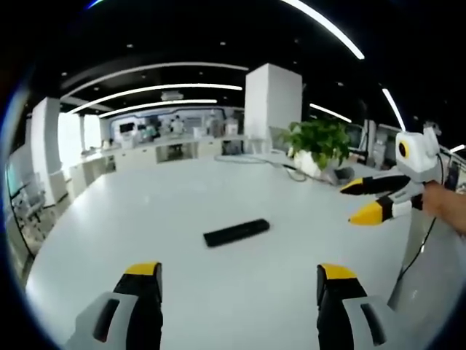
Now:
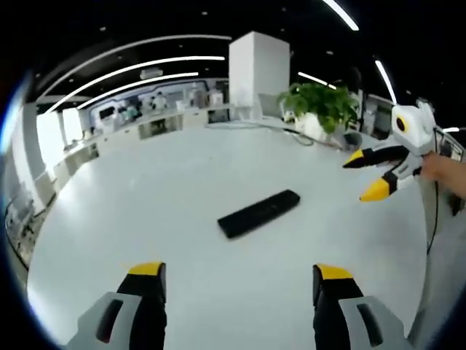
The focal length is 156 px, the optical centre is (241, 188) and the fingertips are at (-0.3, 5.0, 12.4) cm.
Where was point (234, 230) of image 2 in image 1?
[215, 242]
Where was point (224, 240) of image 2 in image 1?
[206, 249]
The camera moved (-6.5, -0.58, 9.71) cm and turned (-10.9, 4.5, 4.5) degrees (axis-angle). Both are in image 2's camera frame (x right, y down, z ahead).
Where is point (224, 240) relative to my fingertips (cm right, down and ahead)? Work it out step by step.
Same point in image 1: (206, 249)
Lens distortion: too large to triangulate
Estimated depth: about 20.9 cm
Right of the camera: about -2.4 cm
Down from the camera: about 7.3 cm
Offset = (right, down, depth) - fingertips = (-2.4, 7.3, 20.9) - (-0.3, 5.0, 12.4) = (-2.1, 2.3, 8.5) cm
Between the fingers? no
